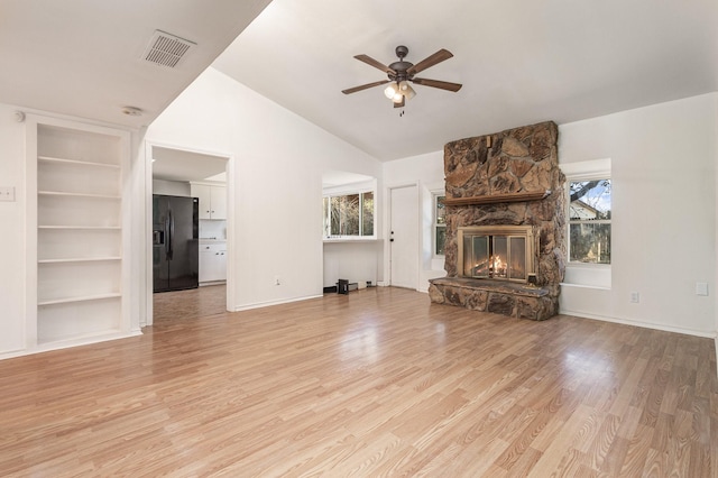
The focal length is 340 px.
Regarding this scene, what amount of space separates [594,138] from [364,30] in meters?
3.10

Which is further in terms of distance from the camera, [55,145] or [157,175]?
[157,175]

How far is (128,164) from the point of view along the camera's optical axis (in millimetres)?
3566

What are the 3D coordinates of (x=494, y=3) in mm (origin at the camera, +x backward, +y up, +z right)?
(-2834, 1950, 1121)

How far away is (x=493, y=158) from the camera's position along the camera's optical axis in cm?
495

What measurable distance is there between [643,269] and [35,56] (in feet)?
18.8

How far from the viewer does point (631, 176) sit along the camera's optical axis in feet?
13.0

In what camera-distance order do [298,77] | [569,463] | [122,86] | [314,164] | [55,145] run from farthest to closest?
1. [314,164]
2. [298,77]
3. [55,145]
4. [122,86]
5. [569,463]

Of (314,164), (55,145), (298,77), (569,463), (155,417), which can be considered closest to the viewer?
(569,463)

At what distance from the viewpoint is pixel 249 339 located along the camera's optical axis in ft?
11.2

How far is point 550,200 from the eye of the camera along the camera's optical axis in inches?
175

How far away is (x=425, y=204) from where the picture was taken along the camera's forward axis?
621 cm

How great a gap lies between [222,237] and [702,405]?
7526mm

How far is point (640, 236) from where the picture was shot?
390cm

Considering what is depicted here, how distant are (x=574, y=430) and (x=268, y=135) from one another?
482 centimetres

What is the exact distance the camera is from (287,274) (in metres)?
5.26

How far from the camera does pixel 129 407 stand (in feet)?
6.83

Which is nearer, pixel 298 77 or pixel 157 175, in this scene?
pixel 298 77

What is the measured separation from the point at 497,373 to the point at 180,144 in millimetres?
4221

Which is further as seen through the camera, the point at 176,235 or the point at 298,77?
the point at 176,235

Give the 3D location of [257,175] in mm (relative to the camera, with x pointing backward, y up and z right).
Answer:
(-4926, 914, -1464)

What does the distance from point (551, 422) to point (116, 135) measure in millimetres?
4425

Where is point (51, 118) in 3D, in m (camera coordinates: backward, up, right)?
(-3.11, 1.10, -2.80)
